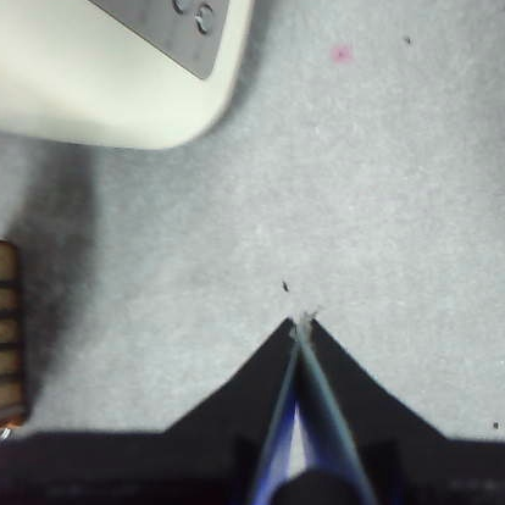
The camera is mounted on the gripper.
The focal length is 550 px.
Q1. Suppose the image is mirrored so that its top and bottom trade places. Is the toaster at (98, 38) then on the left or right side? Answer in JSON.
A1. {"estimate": "left"}

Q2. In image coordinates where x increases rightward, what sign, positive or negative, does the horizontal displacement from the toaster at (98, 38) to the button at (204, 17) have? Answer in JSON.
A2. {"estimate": "positive"}

